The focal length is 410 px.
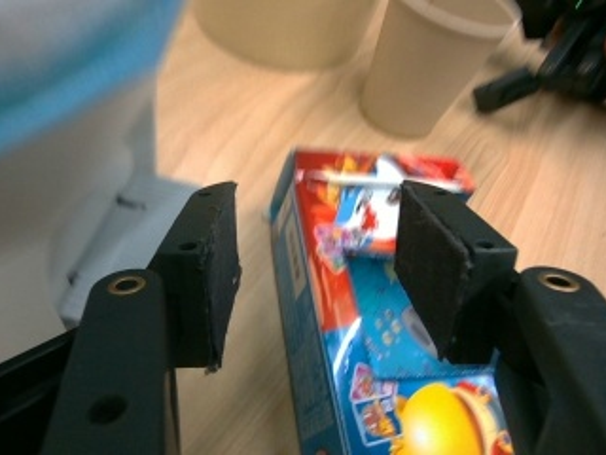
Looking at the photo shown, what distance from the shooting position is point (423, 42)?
223 millimetres

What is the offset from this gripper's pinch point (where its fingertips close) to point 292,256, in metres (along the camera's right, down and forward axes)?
(-0.011, 0.010, 0.058)

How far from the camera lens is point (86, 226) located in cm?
13.8

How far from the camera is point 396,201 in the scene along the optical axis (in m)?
0.187

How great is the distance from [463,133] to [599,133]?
0.136m

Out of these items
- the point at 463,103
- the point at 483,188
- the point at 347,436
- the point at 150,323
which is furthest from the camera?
the point at 463,103

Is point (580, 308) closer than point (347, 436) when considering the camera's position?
Yes

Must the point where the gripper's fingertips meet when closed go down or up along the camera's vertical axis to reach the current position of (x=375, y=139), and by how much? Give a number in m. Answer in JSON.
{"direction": "up", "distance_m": 0.060}

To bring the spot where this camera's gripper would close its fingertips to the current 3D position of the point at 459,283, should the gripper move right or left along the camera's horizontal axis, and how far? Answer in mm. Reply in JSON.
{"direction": "right", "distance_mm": 24}

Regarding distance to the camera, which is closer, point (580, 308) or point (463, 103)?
point (580, 308)

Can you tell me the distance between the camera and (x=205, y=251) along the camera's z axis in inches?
3.18

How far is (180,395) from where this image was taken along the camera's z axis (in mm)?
152

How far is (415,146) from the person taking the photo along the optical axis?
0.277 metres

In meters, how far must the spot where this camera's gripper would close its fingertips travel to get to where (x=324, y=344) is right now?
0.042

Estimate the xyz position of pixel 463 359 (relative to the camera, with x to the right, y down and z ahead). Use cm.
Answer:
(3.3, 2.7, 8.6)

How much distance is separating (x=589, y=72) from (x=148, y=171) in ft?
0.923

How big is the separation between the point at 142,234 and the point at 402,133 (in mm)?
187

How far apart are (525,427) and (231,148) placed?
0.200 meters

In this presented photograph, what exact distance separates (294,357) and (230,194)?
8.2 cm

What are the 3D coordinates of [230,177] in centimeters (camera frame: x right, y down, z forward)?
(-4.0, -2.7, 22.4)

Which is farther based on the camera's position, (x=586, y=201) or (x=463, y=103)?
(x=463, y=103)

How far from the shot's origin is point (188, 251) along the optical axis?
78 mm

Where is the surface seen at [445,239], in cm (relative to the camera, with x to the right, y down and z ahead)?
(3.0, 0.3, 8.6)

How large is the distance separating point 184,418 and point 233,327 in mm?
40

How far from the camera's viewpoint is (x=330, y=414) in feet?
0.414

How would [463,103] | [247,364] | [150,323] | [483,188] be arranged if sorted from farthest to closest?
1. [463,103]
2. [483,188]
3. [247,364]
4. [150,323]

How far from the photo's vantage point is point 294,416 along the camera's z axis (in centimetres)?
15.8
